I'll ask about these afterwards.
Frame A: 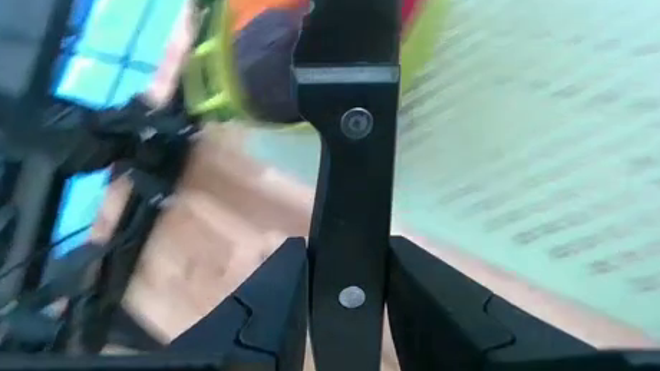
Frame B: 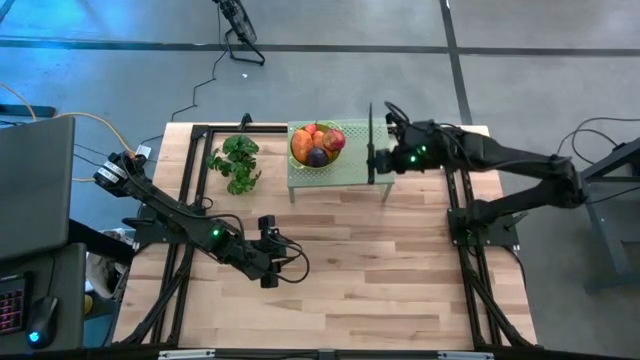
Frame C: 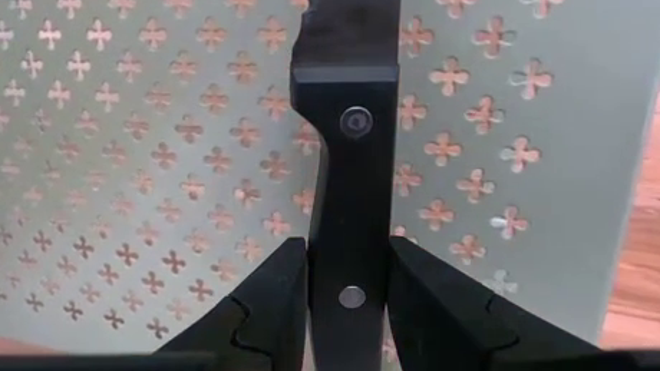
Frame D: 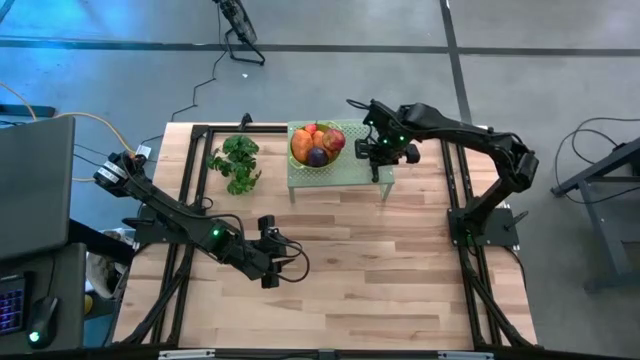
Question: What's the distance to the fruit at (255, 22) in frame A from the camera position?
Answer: 9.1 in

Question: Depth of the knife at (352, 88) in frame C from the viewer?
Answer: 3.3 in

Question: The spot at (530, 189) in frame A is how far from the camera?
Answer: 14.7 in

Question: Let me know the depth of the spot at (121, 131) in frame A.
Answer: 23.8 in

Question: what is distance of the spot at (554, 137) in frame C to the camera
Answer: 3.8 in

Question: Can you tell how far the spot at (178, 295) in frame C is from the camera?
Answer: 5.4 in

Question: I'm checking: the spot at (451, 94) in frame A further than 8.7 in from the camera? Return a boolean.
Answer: true

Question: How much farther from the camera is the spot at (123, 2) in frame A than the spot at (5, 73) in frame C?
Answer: 101.0 in

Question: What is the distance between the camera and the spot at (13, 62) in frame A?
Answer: 34.1 in

